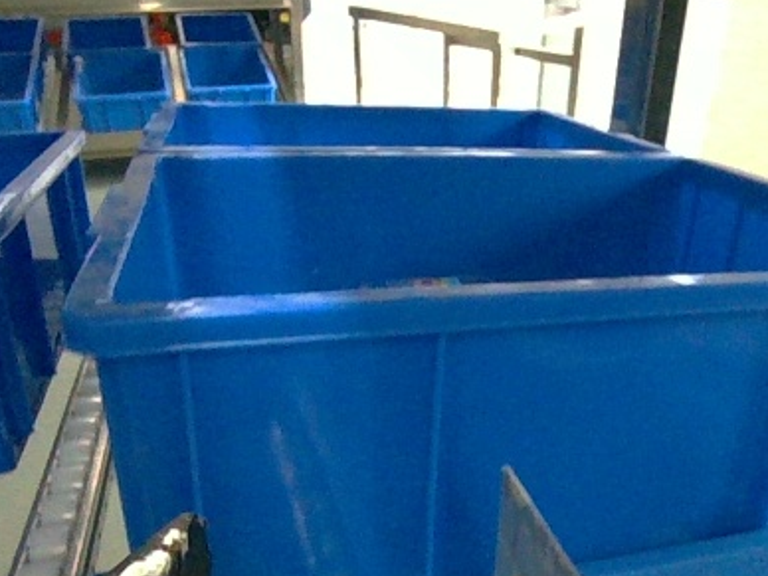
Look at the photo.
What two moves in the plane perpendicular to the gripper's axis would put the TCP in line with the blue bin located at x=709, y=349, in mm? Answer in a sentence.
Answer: Aligning the claw with the blue bin located at x=709, y=349 in gripper coordinates takes 102 mm to the right and 119 mm down.
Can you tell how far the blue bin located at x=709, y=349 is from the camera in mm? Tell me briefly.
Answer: Around 377 mm.
